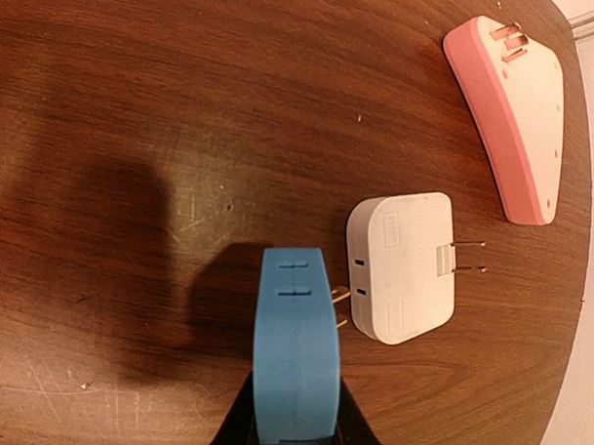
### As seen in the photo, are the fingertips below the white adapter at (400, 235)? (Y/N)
Y.

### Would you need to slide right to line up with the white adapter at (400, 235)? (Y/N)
Y

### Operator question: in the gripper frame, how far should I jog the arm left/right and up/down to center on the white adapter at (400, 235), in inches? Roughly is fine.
It's 2 in right and 1 in up.

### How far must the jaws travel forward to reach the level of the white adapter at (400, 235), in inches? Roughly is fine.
Roughly 2 in ahead of the tips.

